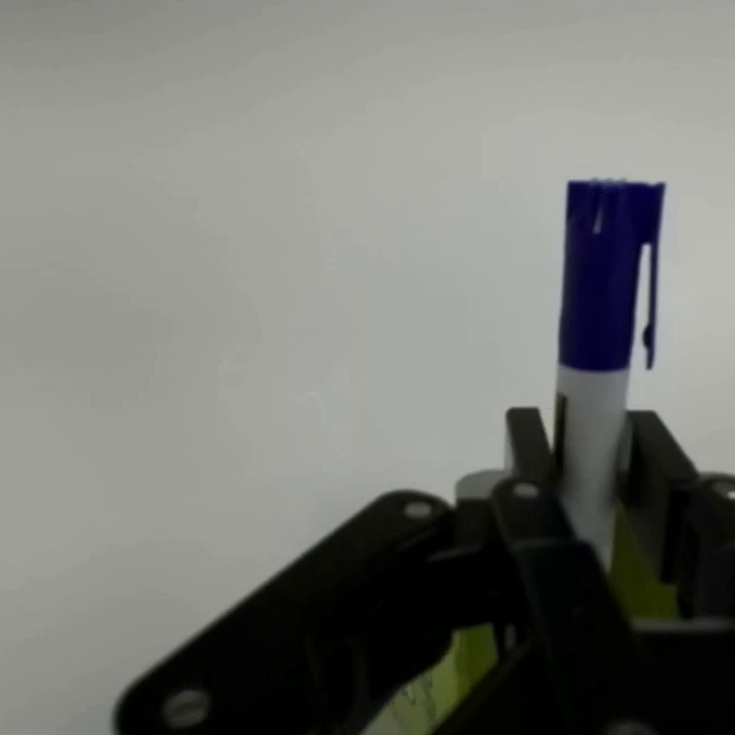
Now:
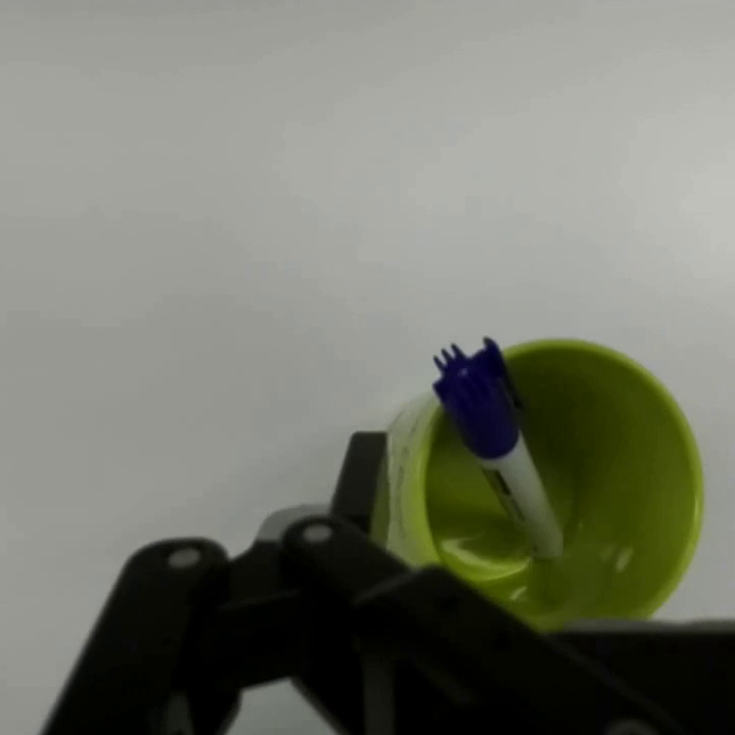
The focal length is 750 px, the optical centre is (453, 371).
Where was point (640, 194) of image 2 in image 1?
hidden
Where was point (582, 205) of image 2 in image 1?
hidden
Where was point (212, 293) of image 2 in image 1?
[175, 438]
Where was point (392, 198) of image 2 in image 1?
[371, 317]
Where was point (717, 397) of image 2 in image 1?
out of view
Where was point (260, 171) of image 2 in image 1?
[224, 297]
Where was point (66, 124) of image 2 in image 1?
[1, 259]
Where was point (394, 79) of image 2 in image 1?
[363, 192]
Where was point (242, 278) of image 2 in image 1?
[210, 418]
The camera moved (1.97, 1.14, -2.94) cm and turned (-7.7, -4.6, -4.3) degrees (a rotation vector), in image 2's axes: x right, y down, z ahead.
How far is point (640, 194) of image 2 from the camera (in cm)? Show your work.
In image 1: hidden, so can't triangulate
Depth by eye ≈ 33.0 cm
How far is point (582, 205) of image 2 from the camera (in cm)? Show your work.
In image 1: hidden, so can't triangulate
Depth by eye ≈ 32.2 cm
